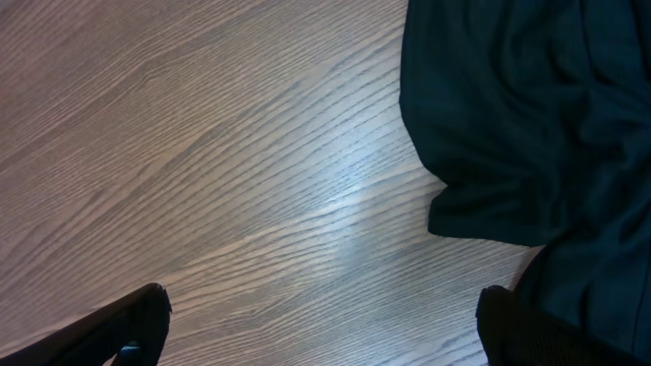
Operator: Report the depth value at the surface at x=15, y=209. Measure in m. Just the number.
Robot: 0.410
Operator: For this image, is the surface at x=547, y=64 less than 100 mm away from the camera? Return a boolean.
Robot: false
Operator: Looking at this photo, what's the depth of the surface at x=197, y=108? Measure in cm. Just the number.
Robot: 35.0
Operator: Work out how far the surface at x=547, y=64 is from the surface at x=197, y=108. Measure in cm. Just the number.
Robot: 32.9
